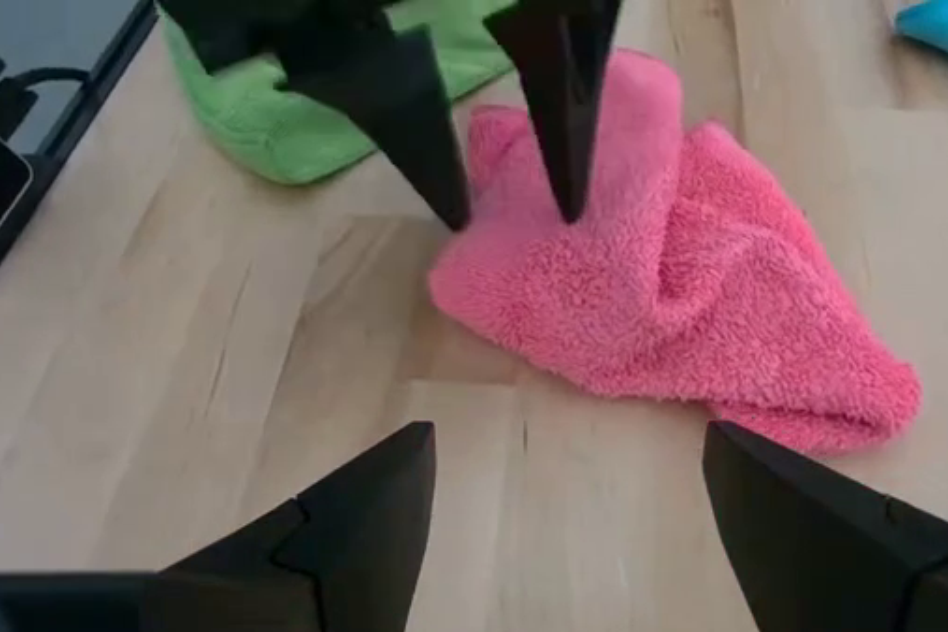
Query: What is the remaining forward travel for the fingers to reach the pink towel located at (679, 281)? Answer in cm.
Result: Roughly 10.7 cm
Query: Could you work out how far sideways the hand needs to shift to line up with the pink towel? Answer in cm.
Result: 4.3 cm to the right
